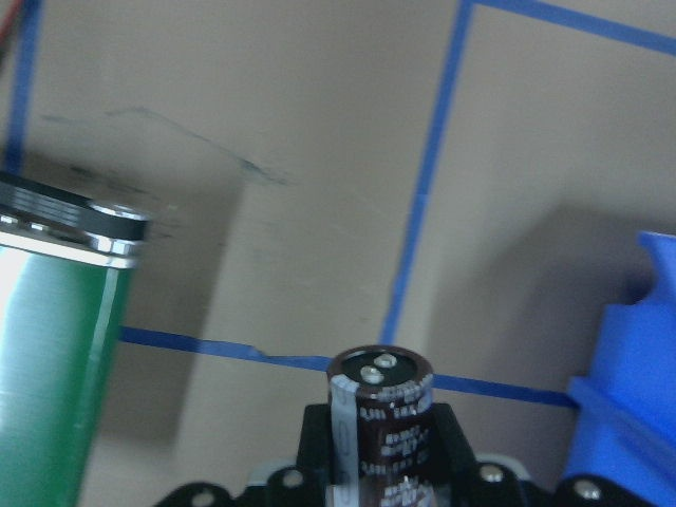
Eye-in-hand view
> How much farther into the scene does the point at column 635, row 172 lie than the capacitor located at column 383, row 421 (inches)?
7.1
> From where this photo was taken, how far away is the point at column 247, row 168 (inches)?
11.1
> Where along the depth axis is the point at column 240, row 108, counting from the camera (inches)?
10.9
